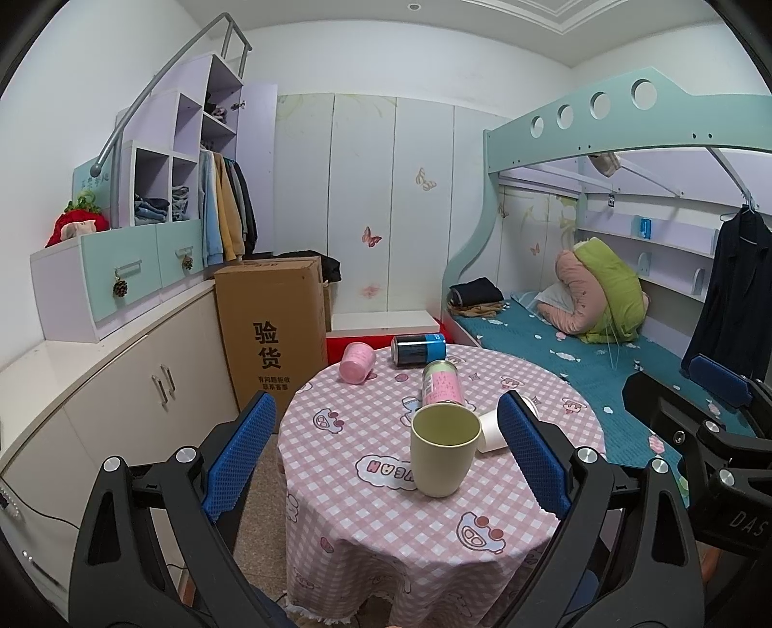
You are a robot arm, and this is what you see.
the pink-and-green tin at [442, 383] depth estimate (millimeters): 456
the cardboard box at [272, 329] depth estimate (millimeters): 1183
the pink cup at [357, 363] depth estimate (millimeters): 561
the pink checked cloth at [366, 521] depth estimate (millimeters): 277
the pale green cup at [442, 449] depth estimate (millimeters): 272
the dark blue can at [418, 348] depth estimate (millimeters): 620
